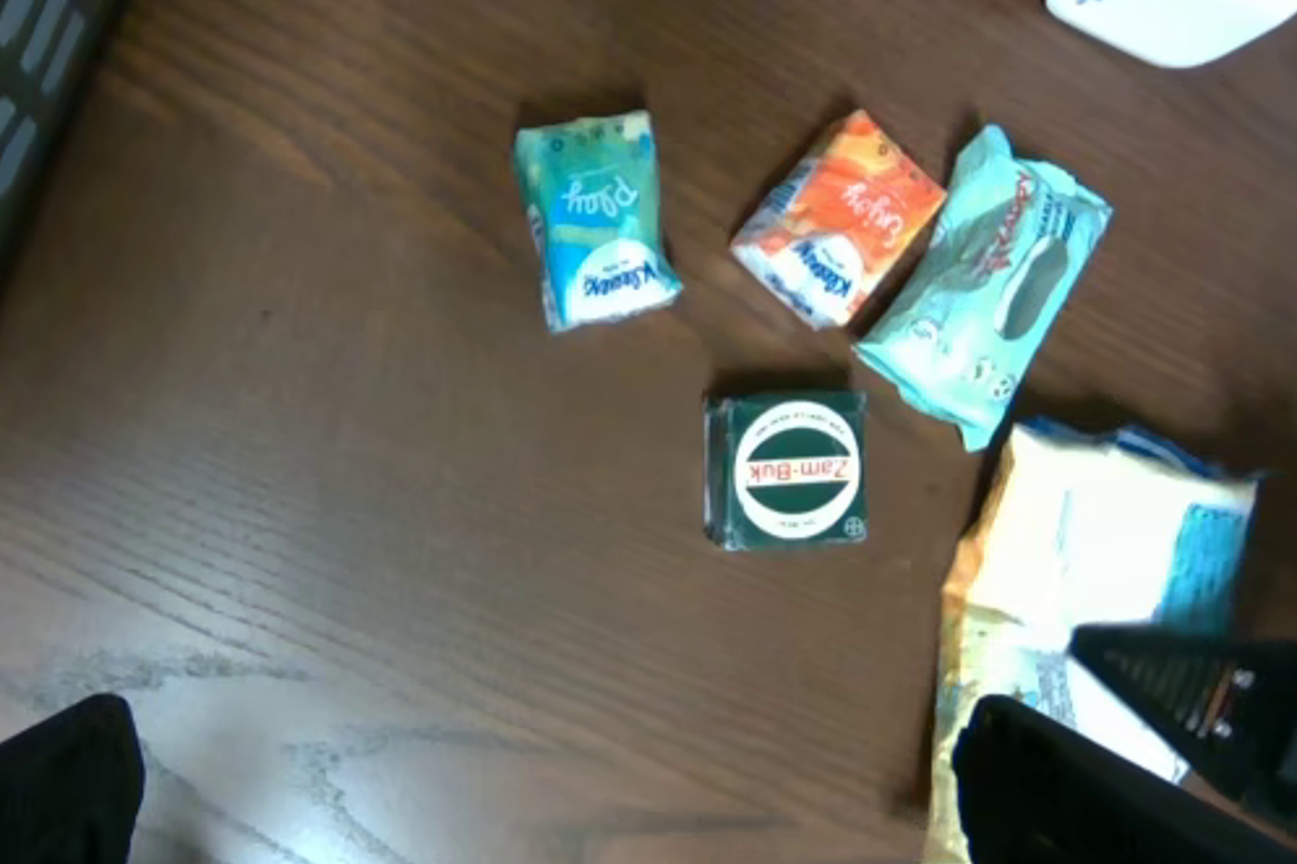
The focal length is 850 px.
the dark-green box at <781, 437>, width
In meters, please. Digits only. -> 0.065
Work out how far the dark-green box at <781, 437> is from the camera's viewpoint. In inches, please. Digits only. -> 13.4
